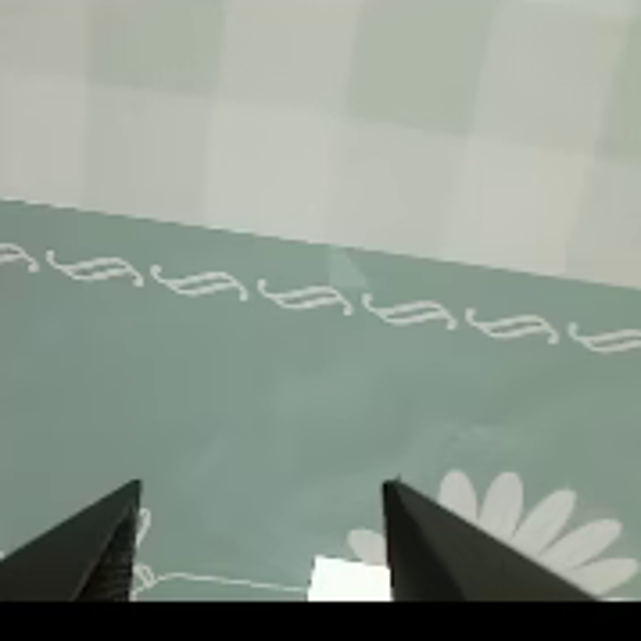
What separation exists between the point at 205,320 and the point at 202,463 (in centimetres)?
5.4

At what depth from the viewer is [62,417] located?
285 mm

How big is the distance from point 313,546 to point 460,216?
0.132 metres

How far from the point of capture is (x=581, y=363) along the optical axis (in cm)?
28.9

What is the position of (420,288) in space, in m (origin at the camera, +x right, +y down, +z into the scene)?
(0.033, -0.011, 0.278)

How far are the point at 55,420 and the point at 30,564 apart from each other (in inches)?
6.06

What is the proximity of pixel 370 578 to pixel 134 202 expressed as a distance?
16.4 cm

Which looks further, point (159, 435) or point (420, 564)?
point (159, 435)

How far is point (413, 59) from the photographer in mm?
255

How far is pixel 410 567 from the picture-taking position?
0.175 m

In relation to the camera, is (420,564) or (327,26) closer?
(420,564)

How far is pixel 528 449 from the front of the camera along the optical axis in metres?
0.298

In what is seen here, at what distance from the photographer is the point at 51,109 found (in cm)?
25.3

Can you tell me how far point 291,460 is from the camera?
0.967 ft

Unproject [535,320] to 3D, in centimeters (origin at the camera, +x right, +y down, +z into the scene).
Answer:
(7.2, 0.0, 28.4)

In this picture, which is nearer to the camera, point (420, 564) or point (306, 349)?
point (420, 564)

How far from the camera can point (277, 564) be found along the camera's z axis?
0.307 meters

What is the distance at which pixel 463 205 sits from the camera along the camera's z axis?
10.64 inches

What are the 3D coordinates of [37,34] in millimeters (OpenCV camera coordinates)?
(-85, -87, 246)

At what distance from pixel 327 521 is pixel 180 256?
0.112 meters

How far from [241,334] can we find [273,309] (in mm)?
14
